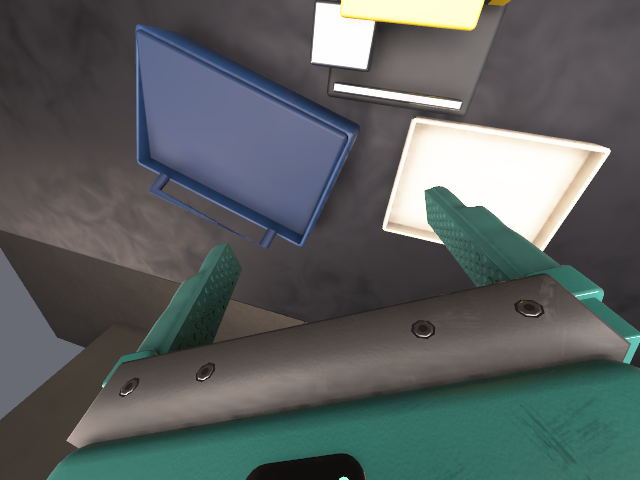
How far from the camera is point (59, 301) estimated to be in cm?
249.5

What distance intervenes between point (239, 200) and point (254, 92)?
0.409 ft

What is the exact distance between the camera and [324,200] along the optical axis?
0.290 meters

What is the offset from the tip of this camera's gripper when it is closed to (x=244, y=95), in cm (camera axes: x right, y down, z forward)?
(-7.1, -12.5, 9.0)

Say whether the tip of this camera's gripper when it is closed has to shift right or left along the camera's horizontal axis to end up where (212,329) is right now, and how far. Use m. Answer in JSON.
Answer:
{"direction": "left", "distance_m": 0.051}

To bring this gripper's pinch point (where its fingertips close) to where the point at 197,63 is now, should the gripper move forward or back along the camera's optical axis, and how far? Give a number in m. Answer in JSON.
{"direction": "forward", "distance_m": 0.086}

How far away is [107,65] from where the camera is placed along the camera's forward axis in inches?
12.64

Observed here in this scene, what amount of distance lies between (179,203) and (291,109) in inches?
6.65

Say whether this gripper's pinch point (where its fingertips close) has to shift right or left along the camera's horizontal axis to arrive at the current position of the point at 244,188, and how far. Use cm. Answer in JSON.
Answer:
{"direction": "left", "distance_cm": 9.0}

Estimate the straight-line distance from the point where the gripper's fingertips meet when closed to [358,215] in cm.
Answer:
18.6

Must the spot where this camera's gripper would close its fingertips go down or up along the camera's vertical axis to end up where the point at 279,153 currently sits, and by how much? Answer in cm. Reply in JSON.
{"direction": "up", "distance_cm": 8.1}

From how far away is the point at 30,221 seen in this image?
52.1 cm

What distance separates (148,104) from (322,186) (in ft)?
0.659

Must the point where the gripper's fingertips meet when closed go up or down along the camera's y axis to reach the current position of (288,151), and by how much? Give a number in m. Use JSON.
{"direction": "up", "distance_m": 0.082}

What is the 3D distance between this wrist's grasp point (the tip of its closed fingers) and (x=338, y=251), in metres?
0.215

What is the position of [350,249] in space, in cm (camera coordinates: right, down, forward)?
(4.1, 1.3, 35.9)

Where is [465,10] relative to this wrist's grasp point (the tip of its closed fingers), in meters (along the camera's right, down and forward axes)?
(0.093, -0.147, 0.026)

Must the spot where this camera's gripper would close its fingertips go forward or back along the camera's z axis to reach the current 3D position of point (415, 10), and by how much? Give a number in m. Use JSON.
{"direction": "forward", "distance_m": 0.032}

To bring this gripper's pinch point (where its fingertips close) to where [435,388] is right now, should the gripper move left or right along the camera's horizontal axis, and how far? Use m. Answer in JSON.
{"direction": "right", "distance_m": 0.017}

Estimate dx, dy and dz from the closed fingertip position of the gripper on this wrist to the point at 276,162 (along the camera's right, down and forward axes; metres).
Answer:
(-0.047, -0.074, 0.122)
